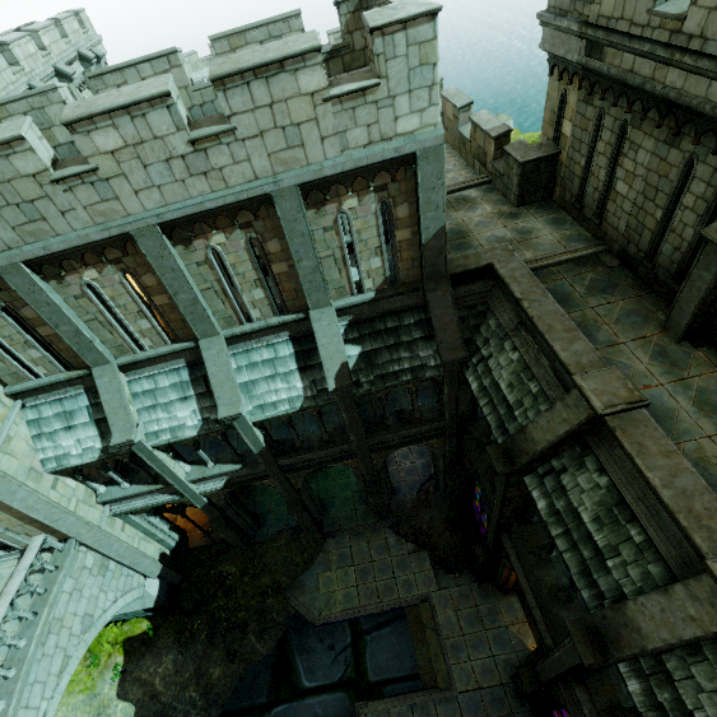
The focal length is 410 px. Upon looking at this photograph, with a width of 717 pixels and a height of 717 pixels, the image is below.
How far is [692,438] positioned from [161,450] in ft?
44.5

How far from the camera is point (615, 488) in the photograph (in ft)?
25.6

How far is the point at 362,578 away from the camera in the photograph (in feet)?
54.3

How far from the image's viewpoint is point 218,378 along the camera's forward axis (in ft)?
37.0

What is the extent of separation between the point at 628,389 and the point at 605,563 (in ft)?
10.7

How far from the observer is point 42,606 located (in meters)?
11.1

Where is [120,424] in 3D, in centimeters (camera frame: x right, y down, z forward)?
(-687, 192, 1132)

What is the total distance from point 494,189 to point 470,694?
17.6 m

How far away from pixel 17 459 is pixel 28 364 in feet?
9.32

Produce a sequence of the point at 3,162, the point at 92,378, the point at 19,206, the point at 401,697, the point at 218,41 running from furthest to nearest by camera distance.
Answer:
the point at 401,697 → the point at 92,378 → the point at 218,41 → the point at 19,206 → the point at 3,162

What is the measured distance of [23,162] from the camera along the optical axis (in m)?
7.57

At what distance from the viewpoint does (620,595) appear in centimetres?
725

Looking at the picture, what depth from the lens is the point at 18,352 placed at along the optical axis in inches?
420

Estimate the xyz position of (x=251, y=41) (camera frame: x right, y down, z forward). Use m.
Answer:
(-2.53, -7.39, 9.76)

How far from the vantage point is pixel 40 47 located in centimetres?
1844

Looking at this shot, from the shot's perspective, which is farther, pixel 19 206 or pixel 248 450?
pixel 248 450

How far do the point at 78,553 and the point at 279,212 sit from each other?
42.0 ft

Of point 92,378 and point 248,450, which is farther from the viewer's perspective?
point 248,450

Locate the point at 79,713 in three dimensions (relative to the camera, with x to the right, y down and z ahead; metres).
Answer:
(-10.72, 13.64, 14.55)

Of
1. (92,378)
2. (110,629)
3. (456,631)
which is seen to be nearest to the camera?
(92,378)

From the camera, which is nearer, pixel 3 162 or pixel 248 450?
pixel 3 162

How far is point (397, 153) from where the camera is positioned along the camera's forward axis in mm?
8753

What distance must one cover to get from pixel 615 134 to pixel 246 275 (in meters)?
9.81
